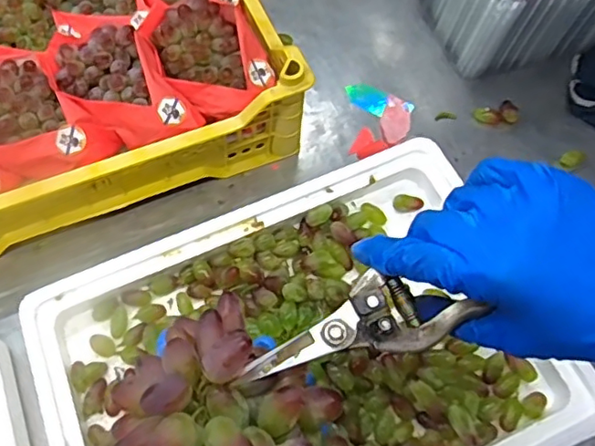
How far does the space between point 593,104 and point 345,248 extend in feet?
1.16

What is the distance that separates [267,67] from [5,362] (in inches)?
14.67

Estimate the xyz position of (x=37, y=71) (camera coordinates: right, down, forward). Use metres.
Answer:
(-0.255, -0.148, 0.509)

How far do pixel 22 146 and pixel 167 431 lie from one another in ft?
1.19

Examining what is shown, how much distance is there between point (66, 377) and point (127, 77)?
0.28 m

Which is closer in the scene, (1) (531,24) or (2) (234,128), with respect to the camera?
(2) (234,128)

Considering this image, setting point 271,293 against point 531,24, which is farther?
point 531,24

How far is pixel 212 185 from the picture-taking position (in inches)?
24.25

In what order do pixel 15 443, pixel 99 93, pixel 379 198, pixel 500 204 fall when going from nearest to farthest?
pixel 500 204 < pixel 15 443 < pixel 99 93 < pixel 379 198

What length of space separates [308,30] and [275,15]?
0.174 feet

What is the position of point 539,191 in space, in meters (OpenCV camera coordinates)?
(0.101, -0.015, 0.251)

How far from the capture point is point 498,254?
242 mm

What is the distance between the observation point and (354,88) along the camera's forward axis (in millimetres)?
681

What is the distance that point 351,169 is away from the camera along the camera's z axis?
589mm

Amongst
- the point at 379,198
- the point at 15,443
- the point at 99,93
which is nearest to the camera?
the point at 15,443

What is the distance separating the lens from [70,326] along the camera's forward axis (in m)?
0.53

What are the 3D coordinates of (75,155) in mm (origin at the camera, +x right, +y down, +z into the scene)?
(-215, -65, 513)

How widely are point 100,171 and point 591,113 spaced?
55.8 cm

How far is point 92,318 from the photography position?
1.754ft

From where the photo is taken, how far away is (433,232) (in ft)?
0.86

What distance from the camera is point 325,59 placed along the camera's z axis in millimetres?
694

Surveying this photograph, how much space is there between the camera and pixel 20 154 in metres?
0.50
